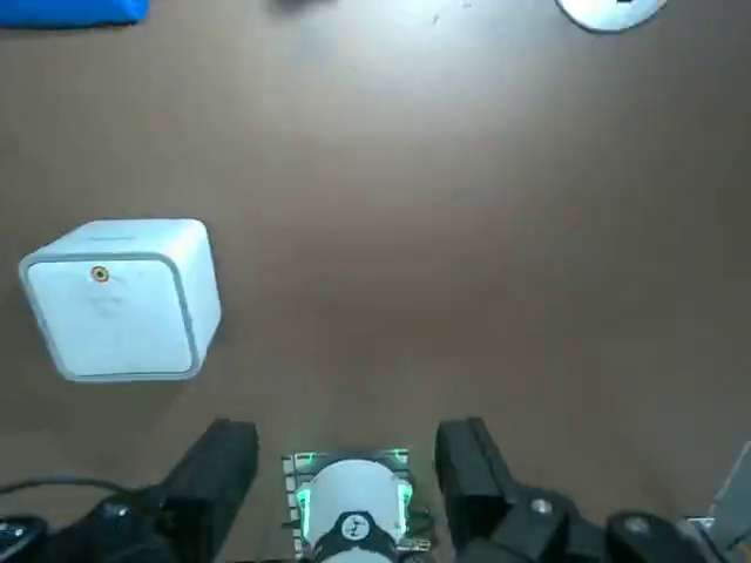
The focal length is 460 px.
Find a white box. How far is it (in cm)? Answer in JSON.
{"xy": [123, 296], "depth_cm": 43.6}
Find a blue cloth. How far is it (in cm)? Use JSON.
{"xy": [66, 18], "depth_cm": 41.2}
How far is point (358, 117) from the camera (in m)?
0.487
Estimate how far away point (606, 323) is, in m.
0.628
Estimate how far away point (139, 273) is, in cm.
42.6
